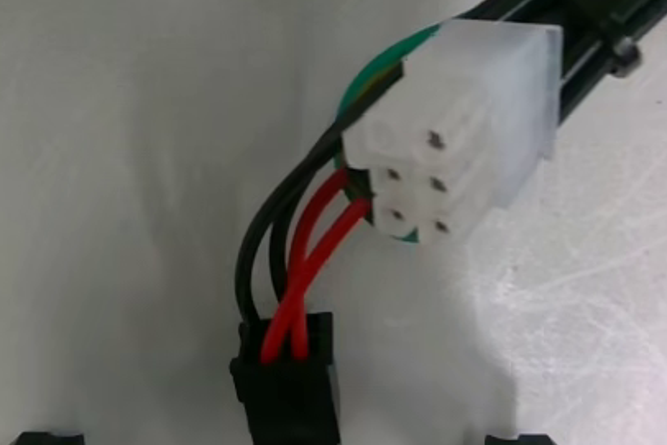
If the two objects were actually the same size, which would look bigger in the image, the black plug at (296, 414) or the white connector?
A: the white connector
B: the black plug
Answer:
A
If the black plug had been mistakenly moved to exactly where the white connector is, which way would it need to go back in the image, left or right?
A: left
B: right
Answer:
A
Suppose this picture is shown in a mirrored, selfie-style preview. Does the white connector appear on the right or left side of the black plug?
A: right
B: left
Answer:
B
